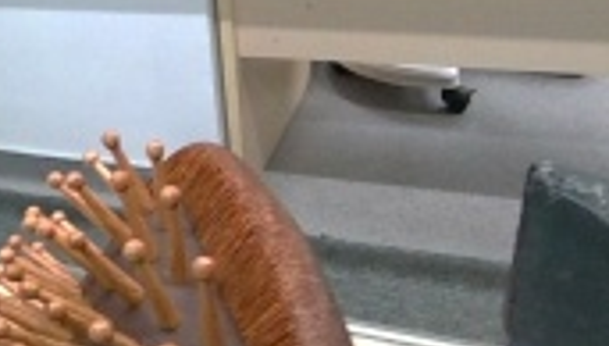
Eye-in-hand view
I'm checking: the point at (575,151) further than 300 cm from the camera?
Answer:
no
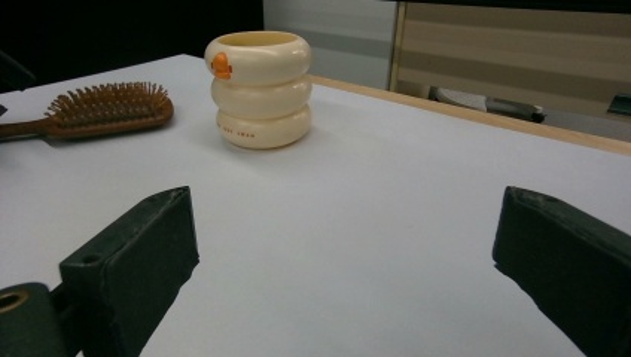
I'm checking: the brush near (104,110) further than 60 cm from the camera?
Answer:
no
